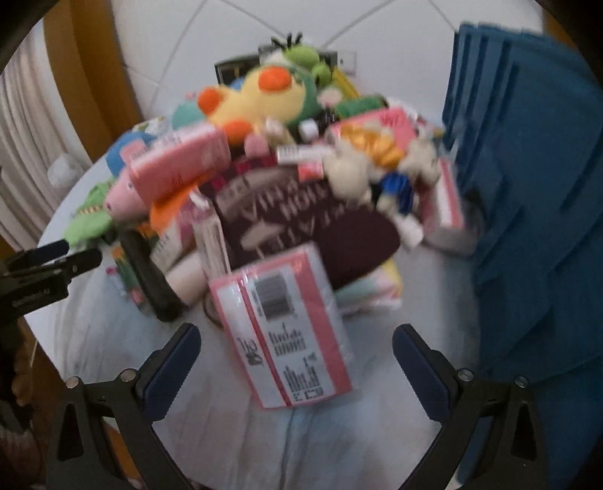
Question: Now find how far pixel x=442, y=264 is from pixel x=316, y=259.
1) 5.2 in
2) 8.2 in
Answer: 2) 8.2 in

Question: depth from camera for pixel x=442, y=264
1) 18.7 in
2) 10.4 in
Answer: 2) 10.4 in

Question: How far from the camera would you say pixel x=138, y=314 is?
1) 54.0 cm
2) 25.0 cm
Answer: 2) 25.0 cm

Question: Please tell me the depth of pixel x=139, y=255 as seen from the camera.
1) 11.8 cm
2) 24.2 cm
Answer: 2) 24.2 cm

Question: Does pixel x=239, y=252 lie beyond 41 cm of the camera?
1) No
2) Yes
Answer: 1) No

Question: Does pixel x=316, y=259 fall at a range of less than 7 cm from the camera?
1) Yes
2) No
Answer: 2) No

